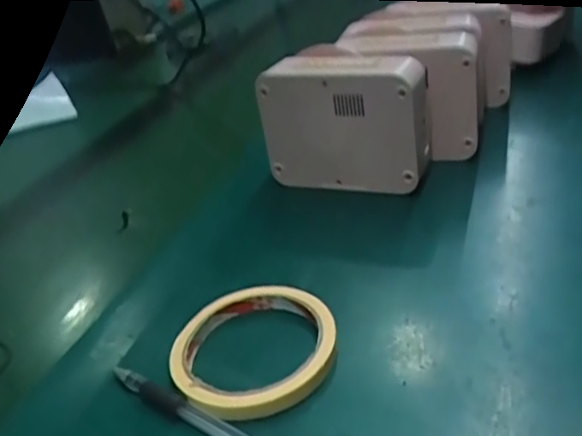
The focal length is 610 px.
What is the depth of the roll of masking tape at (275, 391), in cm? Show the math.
Edge pixels: (169, 353), (336, 353)
True size ≈ 9.3 cm
Size in pixels = 336 - 169 = 167 px
Distance from the camera = focal length × true size / size in pixels = 610 × 9.3 / 167 = 34.0 cm
